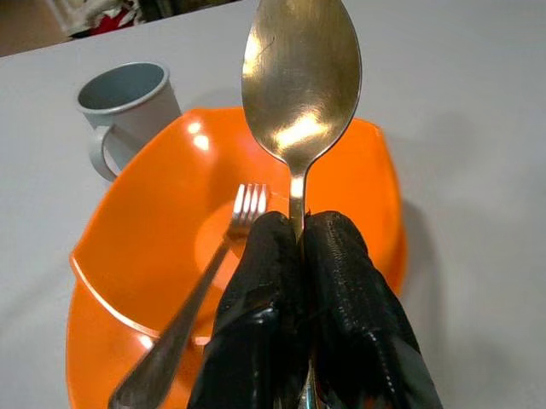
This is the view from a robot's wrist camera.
Tell me if point x=479, y=244 is beyond 10 cm from the camera.
yes
Is point x=308, y=20 or point x=205, y=214 the nearer one?
point x=308, y=20
what depth is point x=294, y=30 at
A rough figure will do.
roughly 12 cm
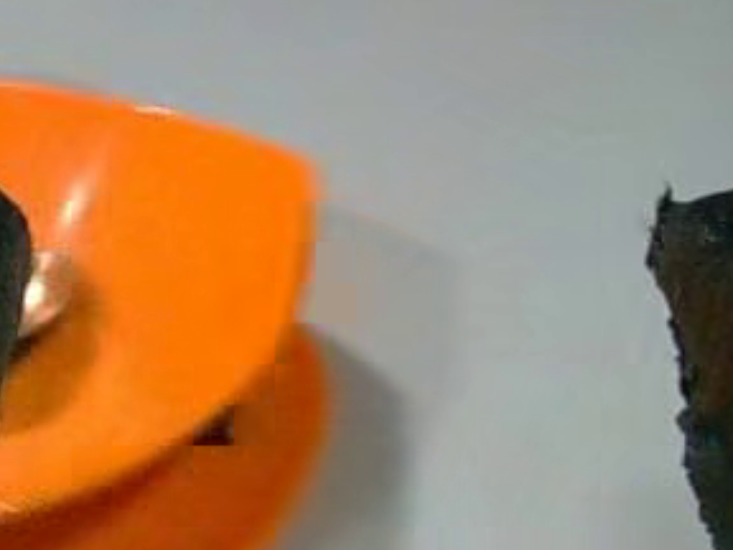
Tell me if point x=240, y=459 is beyond 62 cm from the camera.
no
Is point x=688, y=281 or point x=507, y=390 the nearer one?
point x=688, y=281
what depth is point x=477, y=482 at
A rough figure will do.
roughly 29 cm
